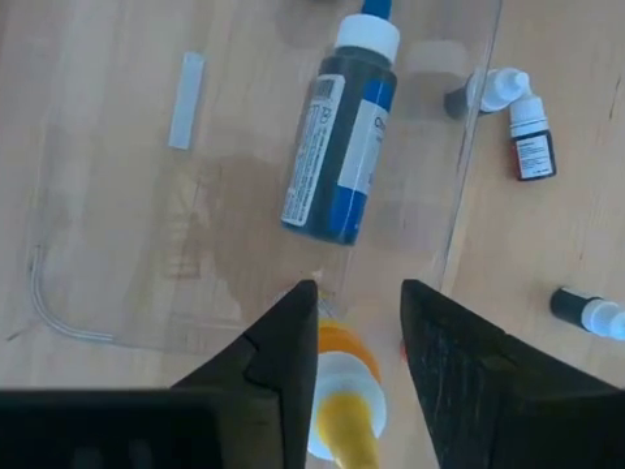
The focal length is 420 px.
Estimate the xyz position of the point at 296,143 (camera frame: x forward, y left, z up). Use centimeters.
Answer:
(20.8, 0.8, 4.4)

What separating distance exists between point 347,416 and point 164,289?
0.129m

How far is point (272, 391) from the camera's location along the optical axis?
60 millimetres

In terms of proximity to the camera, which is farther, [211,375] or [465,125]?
[465,125]

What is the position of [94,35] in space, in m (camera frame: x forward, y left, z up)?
(0.191, 0.099, 0.090)

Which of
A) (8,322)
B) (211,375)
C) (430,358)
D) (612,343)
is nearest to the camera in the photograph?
(211,375)

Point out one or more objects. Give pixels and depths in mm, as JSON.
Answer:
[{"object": "dark blue bottle", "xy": [343, 143], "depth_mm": 166}]

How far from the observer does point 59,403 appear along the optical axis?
0.114ft

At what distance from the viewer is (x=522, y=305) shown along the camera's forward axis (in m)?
0.235

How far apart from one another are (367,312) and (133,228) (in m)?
0.124

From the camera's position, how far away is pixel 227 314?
212 mm

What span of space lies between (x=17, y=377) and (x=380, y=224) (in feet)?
0.627

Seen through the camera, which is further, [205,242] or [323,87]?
[205,242]

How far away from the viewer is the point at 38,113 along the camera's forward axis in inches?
7.52

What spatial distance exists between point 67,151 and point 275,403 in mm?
182

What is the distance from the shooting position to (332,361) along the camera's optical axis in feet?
0.401

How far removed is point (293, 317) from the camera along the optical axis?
8.1cm

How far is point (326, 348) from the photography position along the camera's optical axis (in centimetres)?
13.1
